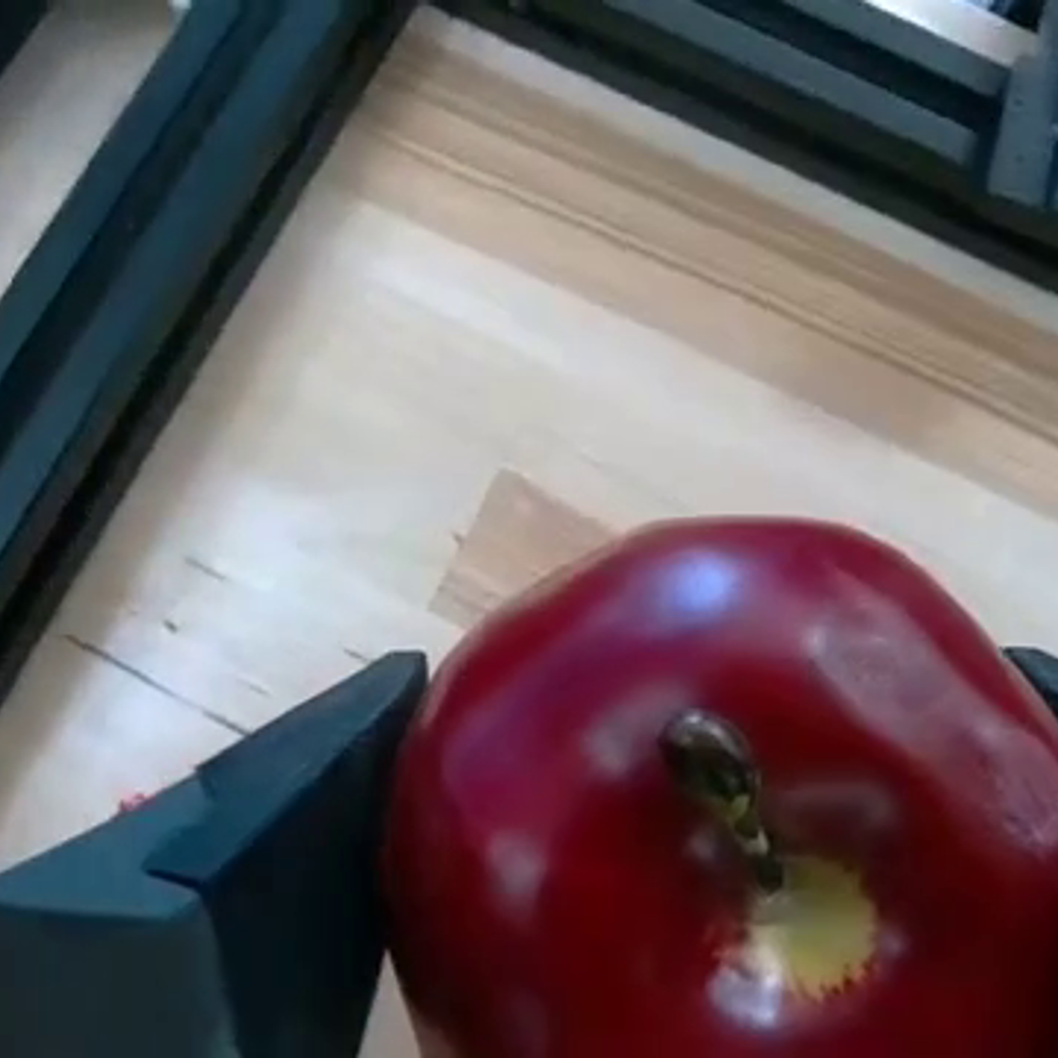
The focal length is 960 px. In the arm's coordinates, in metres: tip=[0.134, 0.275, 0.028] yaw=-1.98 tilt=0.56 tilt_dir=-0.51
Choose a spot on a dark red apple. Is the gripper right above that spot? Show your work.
Dark red apple: at (747, 836)
Going straight down, the gripper lands at: (719, 703)
Gap right in the image ~ -0.004 m
Gap up in the image ~ -0.011 m
Image right, in the arm's axes = (cos(yaw), sin(yaw)) = (cos(-1.98), sin(-1.98)) = (-0.398, -0.917)
Image up, in the arm's axes = (-sin(yaw), cos(yaw)) = (0.917, -0.398)
Move = gap right * image right + gap up * image up = -0.004 * (-0.398, -0.917) + (-0.011) * (0.917, -0.398) = (-0.008, 0.008) m
Goal = tip + move = (0.134, 0.275) + (-0.008, 0.008) = (0.126, 0.283) m
Length of the move = sqrt((-0.008)**2 + 0.008**2) = 0.011 m
Lined up (within 0.02 m)? 0.011 < 0.02, so yes
